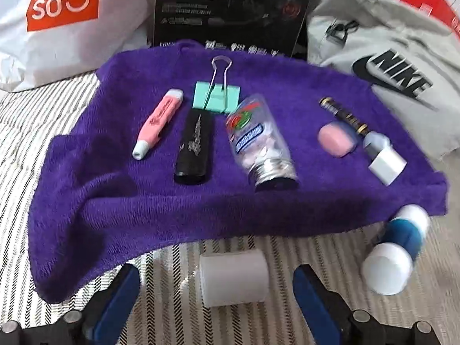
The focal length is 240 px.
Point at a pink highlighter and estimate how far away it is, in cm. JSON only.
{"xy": [158, 122], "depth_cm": 17.9}
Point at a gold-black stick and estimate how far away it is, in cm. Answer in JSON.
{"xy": [343, 112], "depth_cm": 24.3}
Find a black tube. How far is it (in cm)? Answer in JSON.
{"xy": [195, 145], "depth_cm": 17.1}
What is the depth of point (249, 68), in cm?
25.1
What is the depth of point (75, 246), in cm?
10.6
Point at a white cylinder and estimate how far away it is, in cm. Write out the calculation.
Position in the image: (234, 277)
Edge pixels: (199, 281), (269, 274)
Apparent size = sqrt((269 - 199)^2 + (281 - 274)^2) = 70 px
Real size ≈ 3.6 cm
Depth = focal length * real size / apparent size = 240 * 3.6 / 70 = 12.3 cm
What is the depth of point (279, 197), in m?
0.128
